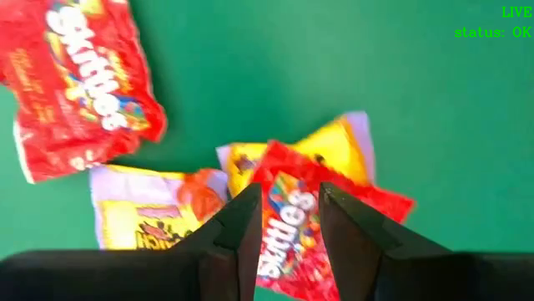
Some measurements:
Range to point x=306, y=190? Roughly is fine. 0.12 m
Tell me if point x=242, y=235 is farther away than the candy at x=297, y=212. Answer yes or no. no
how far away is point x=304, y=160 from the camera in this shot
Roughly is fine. 0.12 m
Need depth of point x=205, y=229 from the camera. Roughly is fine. 0.07 m
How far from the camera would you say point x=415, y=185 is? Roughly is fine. 0.15 m
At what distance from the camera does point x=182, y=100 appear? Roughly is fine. 0.14 m
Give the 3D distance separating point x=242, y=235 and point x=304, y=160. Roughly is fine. 0.06 m
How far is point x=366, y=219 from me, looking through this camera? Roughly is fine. 0.07 m
